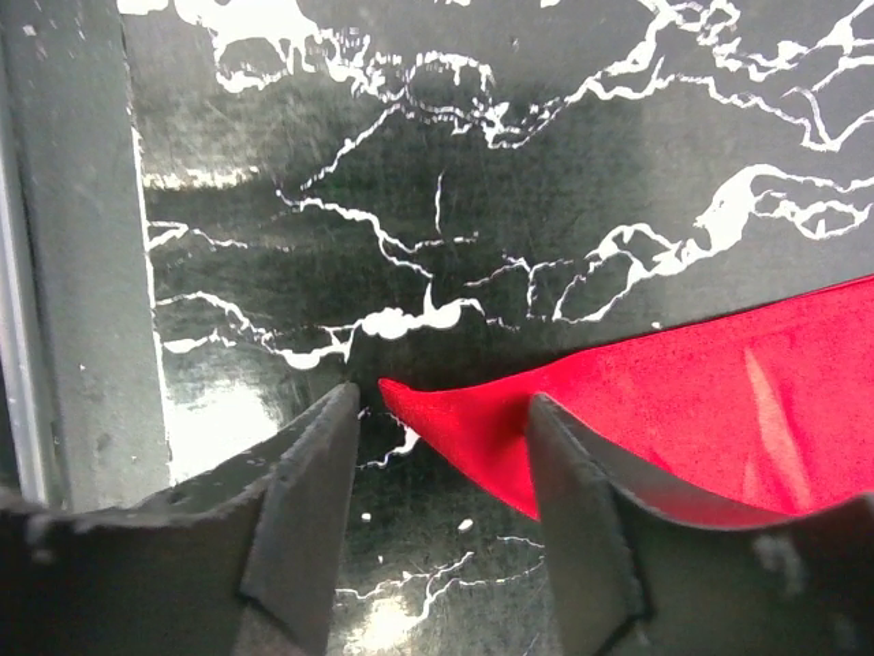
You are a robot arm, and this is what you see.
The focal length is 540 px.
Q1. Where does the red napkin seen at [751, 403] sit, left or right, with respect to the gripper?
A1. right

